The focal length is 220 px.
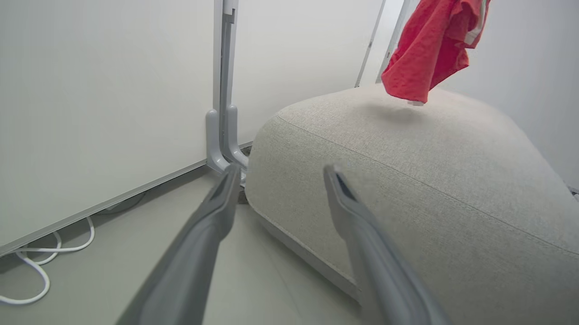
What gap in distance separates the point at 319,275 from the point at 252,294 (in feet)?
0.53

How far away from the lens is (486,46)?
3.348ft

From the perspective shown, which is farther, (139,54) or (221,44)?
(221,44)

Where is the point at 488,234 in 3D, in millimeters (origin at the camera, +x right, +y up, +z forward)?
(241, -96, 259)

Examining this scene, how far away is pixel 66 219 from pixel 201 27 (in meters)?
0.51

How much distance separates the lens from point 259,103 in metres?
0.80

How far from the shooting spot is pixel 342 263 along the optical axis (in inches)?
15.30

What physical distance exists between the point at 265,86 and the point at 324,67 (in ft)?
1.30

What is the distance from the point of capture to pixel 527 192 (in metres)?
0.28

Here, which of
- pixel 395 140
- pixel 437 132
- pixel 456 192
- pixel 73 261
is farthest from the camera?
pixel 73 261

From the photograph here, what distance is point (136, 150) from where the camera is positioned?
0.51 meters

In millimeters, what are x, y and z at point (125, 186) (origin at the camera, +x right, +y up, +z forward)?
(-395, -75, 520)

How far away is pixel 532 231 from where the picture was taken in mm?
246

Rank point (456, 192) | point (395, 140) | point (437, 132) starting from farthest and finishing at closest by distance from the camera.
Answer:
point (437, 132) → point (395, 140) → point (456, 192)

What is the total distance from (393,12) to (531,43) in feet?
2.16

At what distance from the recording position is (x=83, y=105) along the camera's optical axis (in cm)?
38.9

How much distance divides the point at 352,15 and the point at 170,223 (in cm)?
113.1

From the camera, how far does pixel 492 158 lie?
1.122ft

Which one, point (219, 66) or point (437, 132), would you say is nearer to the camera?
point (437, 132)

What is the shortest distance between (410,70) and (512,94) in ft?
3.69

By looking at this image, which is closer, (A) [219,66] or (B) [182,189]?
(A) [219,66]

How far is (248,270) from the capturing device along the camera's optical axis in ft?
1.64

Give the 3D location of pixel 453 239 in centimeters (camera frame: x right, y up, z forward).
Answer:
(20.8, -10.6, 27.5)
